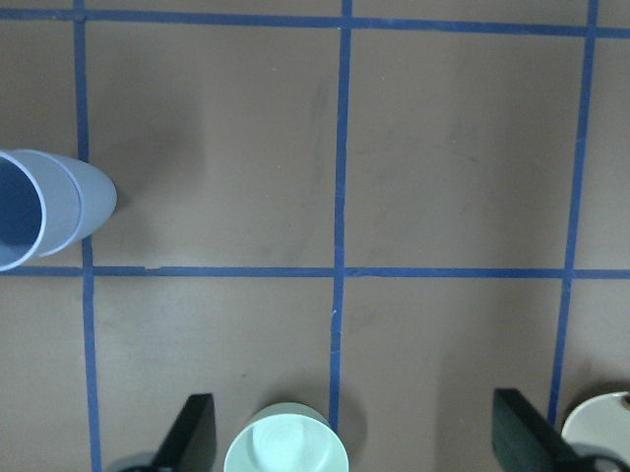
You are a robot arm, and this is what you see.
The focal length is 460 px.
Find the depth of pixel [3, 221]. About 35.3 cm.
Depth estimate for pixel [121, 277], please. About 44.2 cm.
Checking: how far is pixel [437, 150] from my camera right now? About 43.8 cm.
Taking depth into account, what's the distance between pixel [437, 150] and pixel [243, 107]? About 18.8 cm.
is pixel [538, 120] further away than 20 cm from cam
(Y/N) Y.
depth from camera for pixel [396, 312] About 46.0 cm.
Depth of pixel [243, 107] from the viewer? About 42.4 cm.
